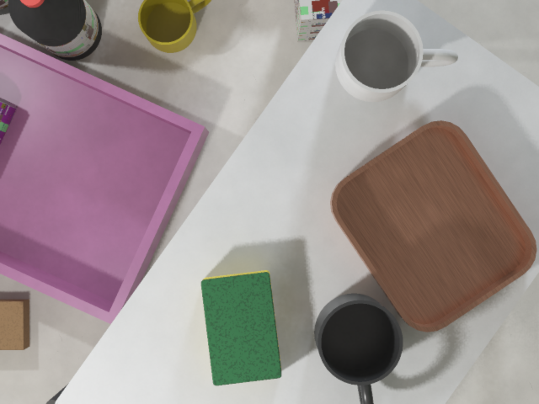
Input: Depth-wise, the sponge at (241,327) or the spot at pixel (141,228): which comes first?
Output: the sponge at (241,327)
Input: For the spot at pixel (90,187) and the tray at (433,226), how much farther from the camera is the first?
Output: roughly 0.63 m
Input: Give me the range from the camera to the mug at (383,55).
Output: roughly 1.15 m
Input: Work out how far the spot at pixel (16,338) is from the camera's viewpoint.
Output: roughly 1.74 m
